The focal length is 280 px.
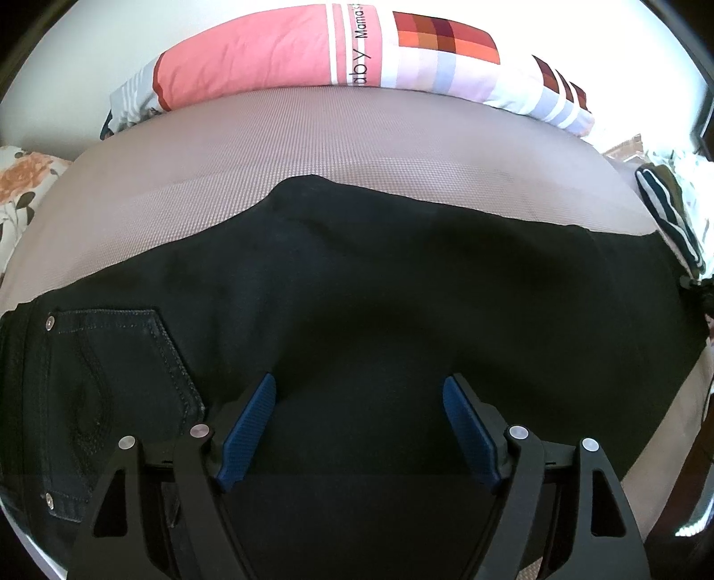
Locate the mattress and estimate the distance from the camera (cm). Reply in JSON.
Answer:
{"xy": [312, 147], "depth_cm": 22.5}

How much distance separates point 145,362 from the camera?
0.373ft

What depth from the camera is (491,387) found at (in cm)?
11.7

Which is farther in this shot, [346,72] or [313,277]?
[346,72]

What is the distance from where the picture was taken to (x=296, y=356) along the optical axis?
120 mm

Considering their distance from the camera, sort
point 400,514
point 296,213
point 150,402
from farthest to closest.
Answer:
point 296,213
point 150,402
point 400,514

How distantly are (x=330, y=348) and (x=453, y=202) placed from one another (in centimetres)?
15.1

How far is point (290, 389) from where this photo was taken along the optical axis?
0.370 feet

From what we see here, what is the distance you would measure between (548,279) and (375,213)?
11.9cm

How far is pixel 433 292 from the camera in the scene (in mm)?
138

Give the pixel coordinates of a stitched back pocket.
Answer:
(115, 392)

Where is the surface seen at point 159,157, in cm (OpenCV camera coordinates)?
(-23.3, -16.9, 22.4)

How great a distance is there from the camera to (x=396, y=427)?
10.7 centimetres

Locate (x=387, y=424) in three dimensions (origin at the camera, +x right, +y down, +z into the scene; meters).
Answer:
(0.012, 0.051, 0.107)

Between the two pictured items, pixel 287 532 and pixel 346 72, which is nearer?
pixel 287 532

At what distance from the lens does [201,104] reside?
0.303 m

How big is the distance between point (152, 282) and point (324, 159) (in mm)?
168

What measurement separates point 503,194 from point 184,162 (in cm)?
31.4

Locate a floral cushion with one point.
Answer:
(22, 187)

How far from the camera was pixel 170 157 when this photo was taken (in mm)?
223
